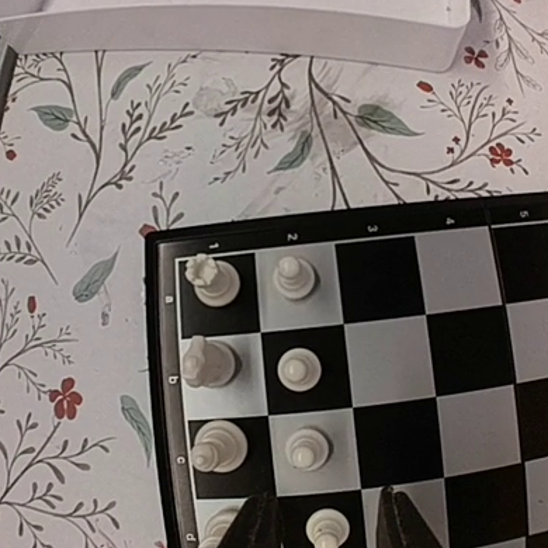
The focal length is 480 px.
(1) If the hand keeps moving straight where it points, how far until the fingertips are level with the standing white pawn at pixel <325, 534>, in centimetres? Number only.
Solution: 3.0
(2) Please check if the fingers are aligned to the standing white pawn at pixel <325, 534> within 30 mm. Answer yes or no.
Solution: no
